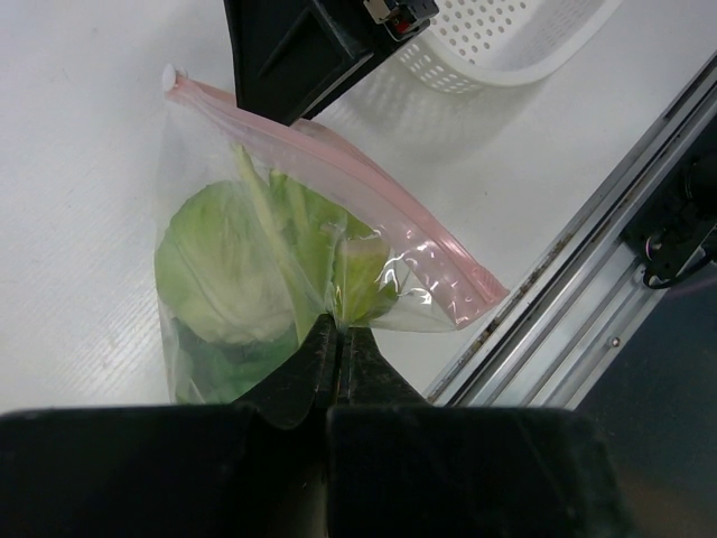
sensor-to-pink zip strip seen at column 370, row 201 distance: 5 inches
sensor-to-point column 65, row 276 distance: 12 inches
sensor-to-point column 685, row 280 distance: 17 inches
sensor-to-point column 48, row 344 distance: 12 inches
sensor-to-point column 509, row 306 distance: 16 inches
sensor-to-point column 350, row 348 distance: 4 inches
